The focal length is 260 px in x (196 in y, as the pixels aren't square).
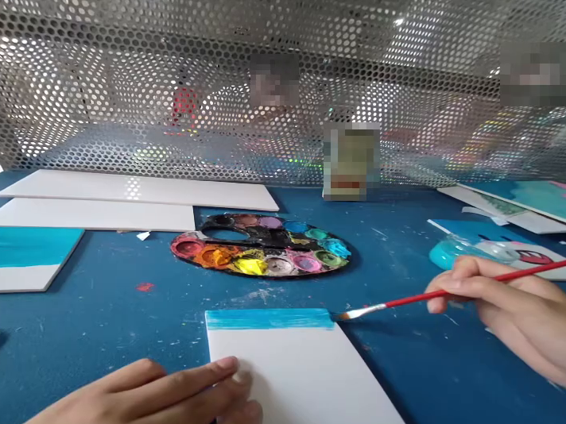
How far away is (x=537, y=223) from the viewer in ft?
1.865

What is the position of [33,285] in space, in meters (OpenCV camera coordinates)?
(-0.210, 0.082, 0.171)

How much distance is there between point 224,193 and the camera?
0.432 metres

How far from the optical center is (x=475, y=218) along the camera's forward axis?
0.582 m

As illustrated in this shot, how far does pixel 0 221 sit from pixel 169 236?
0.196 metres

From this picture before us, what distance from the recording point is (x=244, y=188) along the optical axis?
47.0 centimetres

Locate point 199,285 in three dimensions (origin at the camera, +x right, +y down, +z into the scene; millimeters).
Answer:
(-79, 93, 230)

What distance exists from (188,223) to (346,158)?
0.360 metres

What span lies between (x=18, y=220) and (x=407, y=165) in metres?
0.766

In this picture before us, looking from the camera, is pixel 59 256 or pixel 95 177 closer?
pixel 59 256

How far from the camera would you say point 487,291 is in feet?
0.687

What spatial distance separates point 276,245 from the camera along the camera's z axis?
32.2 centimetres

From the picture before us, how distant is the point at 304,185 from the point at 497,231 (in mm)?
330

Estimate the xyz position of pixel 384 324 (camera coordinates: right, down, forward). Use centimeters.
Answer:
(8.7, 13.4, 25.1)

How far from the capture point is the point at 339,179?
0.538 metres

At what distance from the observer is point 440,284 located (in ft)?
0.778

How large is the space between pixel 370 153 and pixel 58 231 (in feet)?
1.801

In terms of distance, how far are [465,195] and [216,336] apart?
66.9 centimetres

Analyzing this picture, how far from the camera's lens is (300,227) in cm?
37.9
